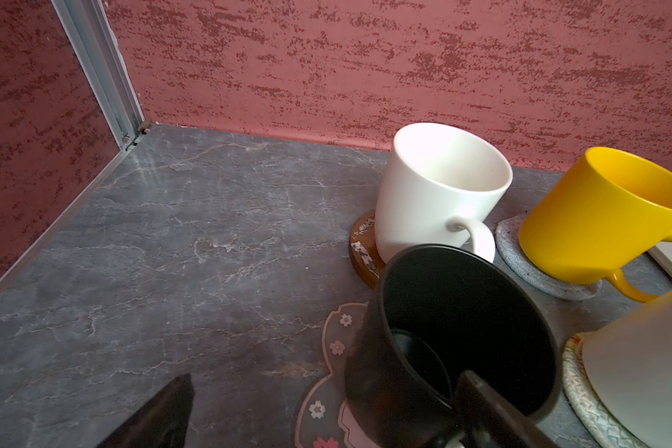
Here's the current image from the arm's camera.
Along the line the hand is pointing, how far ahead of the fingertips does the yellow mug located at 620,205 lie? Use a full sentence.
In the pointing direction, the distance still to close between the jaws and the yellow mug located at 620,205 is 126 mm.
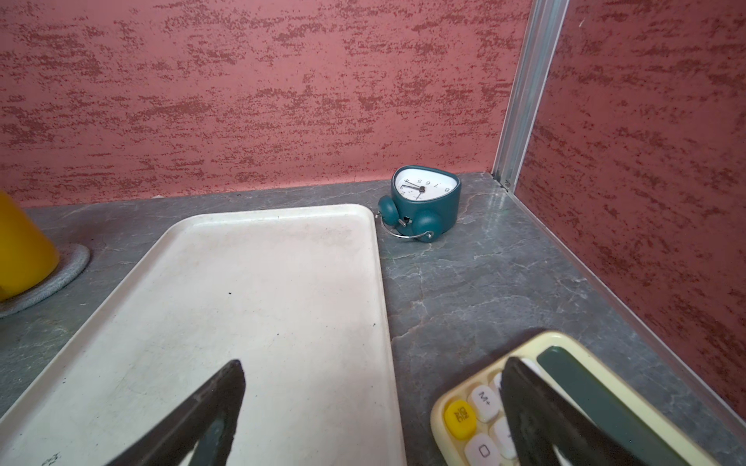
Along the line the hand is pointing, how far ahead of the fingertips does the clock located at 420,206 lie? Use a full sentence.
In the pointing direction, the distance still to close between the jaws and the clock located at 420,206 is 210 mm.
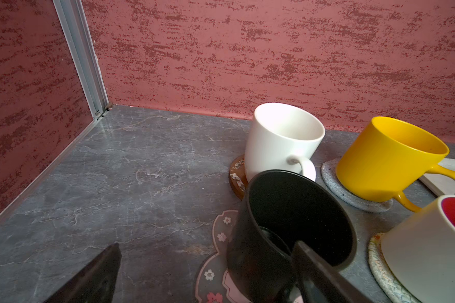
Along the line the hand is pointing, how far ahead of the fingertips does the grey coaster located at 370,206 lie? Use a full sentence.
In the pointing direction, the distance still to close between the jaws and the grey coaster located at 370,206 is 138 mm.
